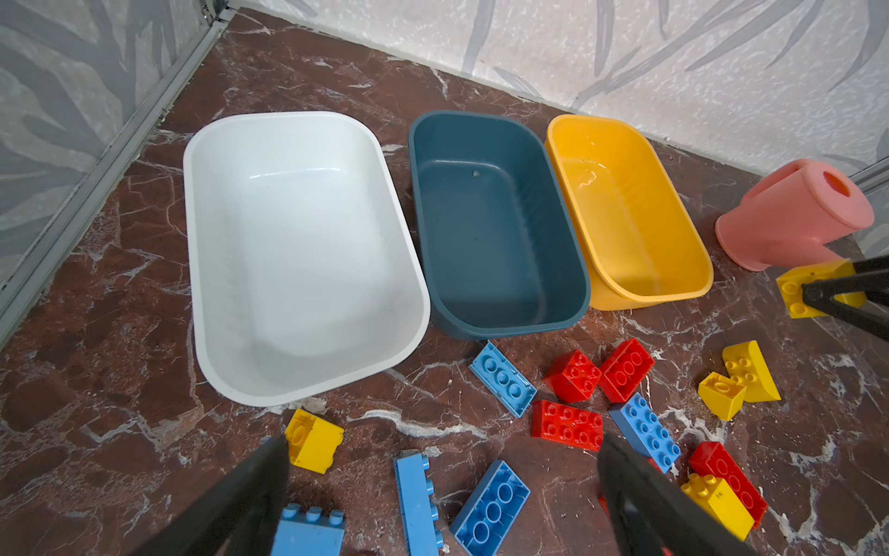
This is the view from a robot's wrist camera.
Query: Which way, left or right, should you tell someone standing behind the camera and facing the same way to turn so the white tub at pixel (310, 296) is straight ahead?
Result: Left.
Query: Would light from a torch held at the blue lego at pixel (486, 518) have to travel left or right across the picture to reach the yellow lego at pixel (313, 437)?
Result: Left.
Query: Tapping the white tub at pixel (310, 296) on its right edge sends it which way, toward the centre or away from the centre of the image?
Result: Away from the centre.
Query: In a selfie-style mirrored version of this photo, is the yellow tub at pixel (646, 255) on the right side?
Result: No.
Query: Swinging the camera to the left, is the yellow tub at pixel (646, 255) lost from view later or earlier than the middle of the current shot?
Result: Earlier.
